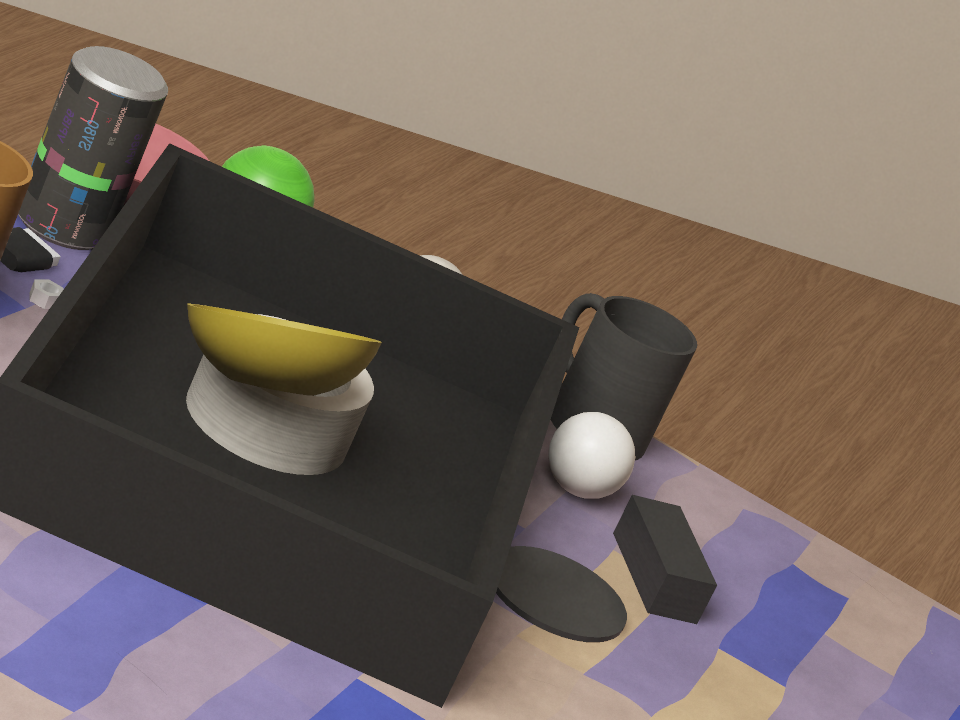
Between the can at <92, 146> and the nut at <44, 293>, the distance is 0.4 ft.
In this photo, of the block at <664, 559> and pixel <663, 426>, the more distant one is pixel <663, 426>.
Comparing how far the can at <92, 146> and pixel <334, 200> are from the camera, the nearer is the can at <92, 146>.
The plug at <28, 252> appears at a camera distance of 6.7 ft.
The distance between the lens and the nut at <44, 293> is 6.6 ft.
The range from the camera to pixel <531, 87> is 16.1 ft.
